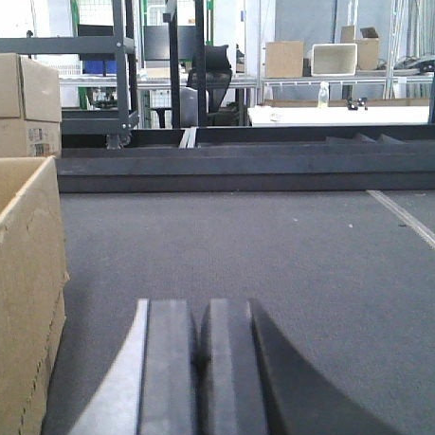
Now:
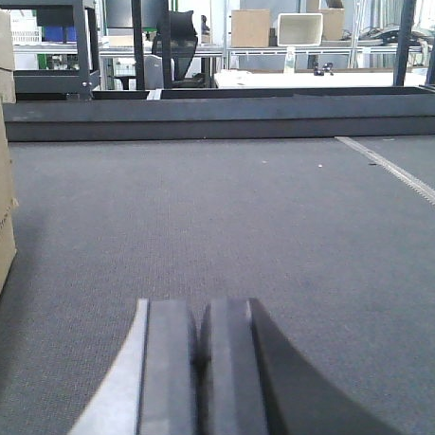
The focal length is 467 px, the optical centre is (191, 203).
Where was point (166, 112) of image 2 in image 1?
[200, 166]
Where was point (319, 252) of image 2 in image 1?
[347, 329]
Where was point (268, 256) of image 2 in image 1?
[298, 332]
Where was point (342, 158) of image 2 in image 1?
[372, 217]
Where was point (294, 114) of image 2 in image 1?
[325, 168]
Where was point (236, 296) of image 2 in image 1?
hidden
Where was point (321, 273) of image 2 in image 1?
[348, 354]
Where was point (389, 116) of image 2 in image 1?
[420, 171]
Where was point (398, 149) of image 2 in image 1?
[429, 207]
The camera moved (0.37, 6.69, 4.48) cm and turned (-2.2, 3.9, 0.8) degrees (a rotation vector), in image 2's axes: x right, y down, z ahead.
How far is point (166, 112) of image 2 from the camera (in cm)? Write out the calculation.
In image 1: (200, 166)
Lens distortion: small
Corrected for the turn = (200, 166) rotated by (2.2, -3.9, -0.8) degrees = (168, 148)
Disparity in y = 148 - 112 = 36 px
Pixels from centre = 148 - 203 = -55 px
Depth = (focal length * move down - pixels from centre * move ahead) / disparity = (467 * 6.69 - (-55) * 4.48) / 36 = (3124.23 - (-246.4)) / 36 = 3370.63 / 36 = 93.6 cm
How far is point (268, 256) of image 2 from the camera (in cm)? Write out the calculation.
In image 1: (298, 332)
Lens distortion: small
Corrected for the turn = (298, 332) rotated by (2.2, -3.9, -0.8) degrees = (266, 310)
Disparity in y = 310 - 256 = 54 px
Pixels from centre = 310 - 203 = 107 px
Depth = (focal length * move down - pixels from centre * move ahead) / disparity = (467 * 6.69 - 107 * 4.48) / 54 = (3124.23 - 479.36) / 54 = 2644.87 / 54 = 49.0 cm
